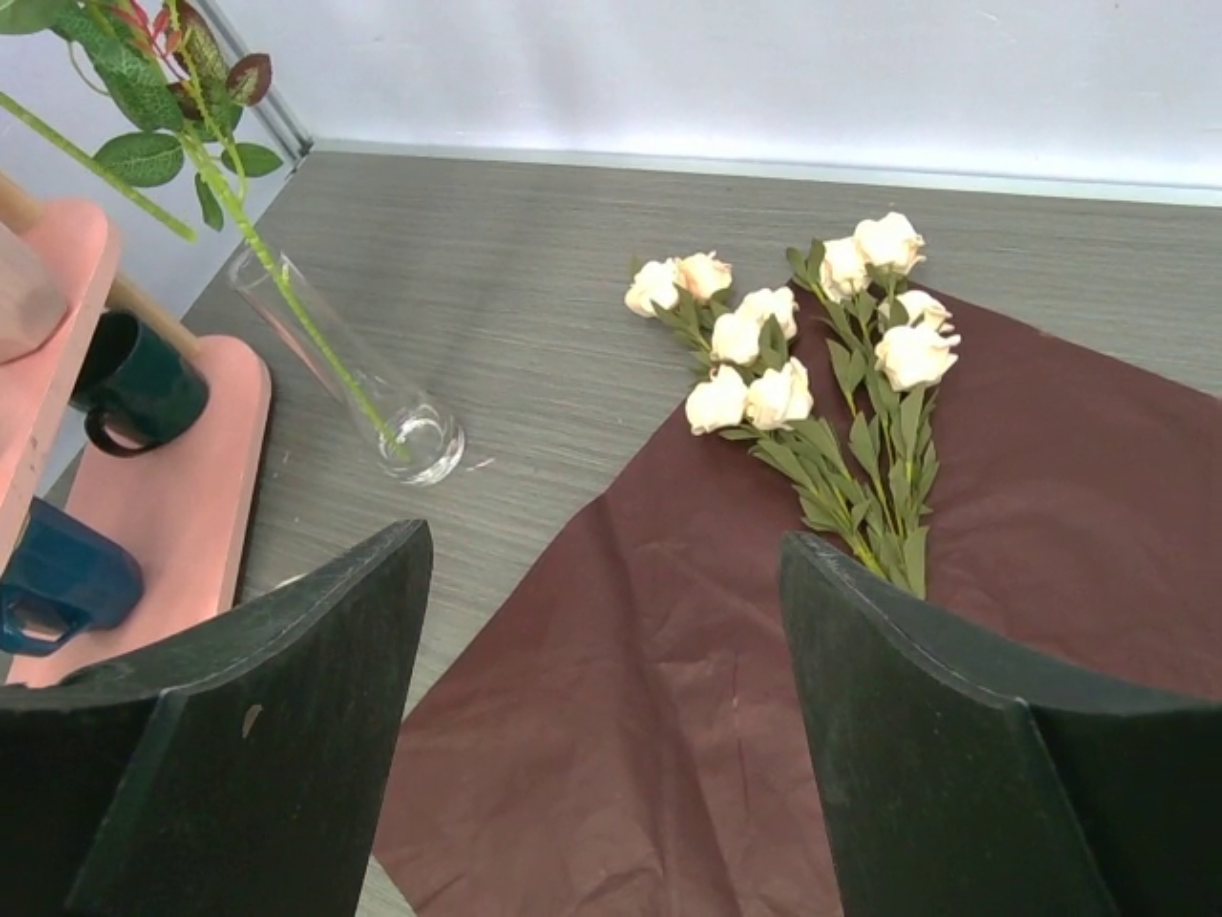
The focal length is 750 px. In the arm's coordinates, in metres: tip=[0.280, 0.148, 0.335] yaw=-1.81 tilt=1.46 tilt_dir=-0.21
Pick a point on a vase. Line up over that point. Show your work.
Vase: pixel (417, 440)
Going straight down, the gripper lands at: (768, 801)
Gap right in the picture ≈ -0.227 m
Gap up in the picture ≈ 0.251 m
Picture right, in the arm's axes = (cos(yaw), sin(yaw)) = (cos(-1.81), sin(-1.81)) = (-0.237, -0.972)
Picture up, in the arm's axes = (-sin(yaw), cos(yaw)) = (0.972, -0.237)
Move = gap right × picture right + gap up × picture up = -0.227 × (-0.237, -0.972) + 0.251 × (0.972, -0.237) = (0.298, 0.161) m
Target = tip + move = (0.280, 0.148) + (0.298, 0.161) = (0.578, 0.309) m
Length of the move = √(0.298² + 0.161²) = 0.339 m
Lined up already (within 0.02 m)? 0.339 ≥ 0.02, so no
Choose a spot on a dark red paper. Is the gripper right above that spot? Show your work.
Dark red paper: pixel (604, 763)
Going straight down, the gripper lands at: (768, 801)
Gap right in the picture ≈ -0.092 m
Gap up in the picture ≈ 0.024 m
Picture right, in the arm's axes = (cos(yaw), sin(yaw)) = (cos(-1.81), sin(-1.81)) = (-0.237, -0.972)
Picture up, in the arm's axes = (-sin(yaw), cos(yaw)) = (0.972, -0.237)
Move = gap right × picture right + gap up × picture up = -0.092 × (-0.237, -0.972) + 0.024 × (0.972, -0.237) = (0.045, 0.084) m
Target = tip + move = (0.280, 0.148) + (0.045, 0.084) = (0.325, 0.232) m
Length of the move = √(0.045² + 0.084²) = 0.095 m
Lined up (within 0.02 m)? 0.095 ≥ 0.02, so no
